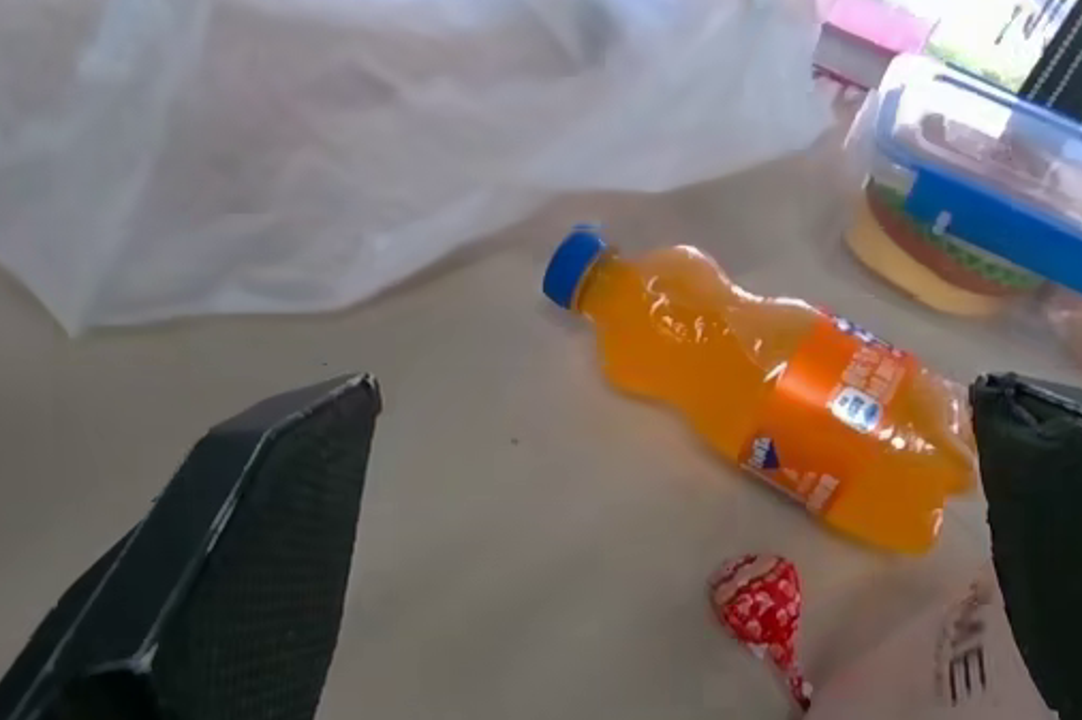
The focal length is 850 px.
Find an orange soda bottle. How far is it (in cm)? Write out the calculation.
Location: (830, 415)
Endpoints: (565, 241), (951, 494)
Size in the image = √((951 - 565)² + (494 - 241)²) = 462 px
Actual size ≈ 14.5 cm
Depth = focal length × actual size / size in the image = 850 × 14.5 / 462 = 26.7 cm
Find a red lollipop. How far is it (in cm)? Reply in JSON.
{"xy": [755, 588], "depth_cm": 23.3}
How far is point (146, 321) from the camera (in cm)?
25.1
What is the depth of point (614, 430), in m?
0.280
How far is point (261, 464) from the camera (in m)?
0.071
